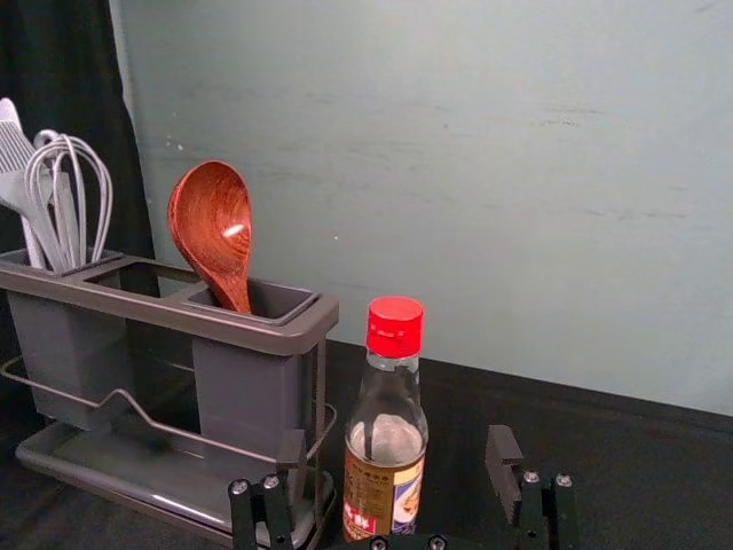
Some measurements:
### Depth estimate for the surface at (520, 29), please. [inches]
The camera is 25.4 inches from the surface at (520, 29).

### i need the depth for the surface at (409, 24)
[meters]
Maybe 0.683 meters.

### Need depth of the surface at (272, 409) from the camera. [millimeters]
247 millimeters, roughly.

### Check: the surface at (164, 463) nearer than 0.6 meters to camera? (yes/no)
Yes

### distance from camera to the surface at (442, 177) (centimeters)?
It's 74.6 centimeters away.

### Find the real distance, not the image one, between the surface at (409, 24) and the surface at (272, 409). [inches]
25.3 inches or so.

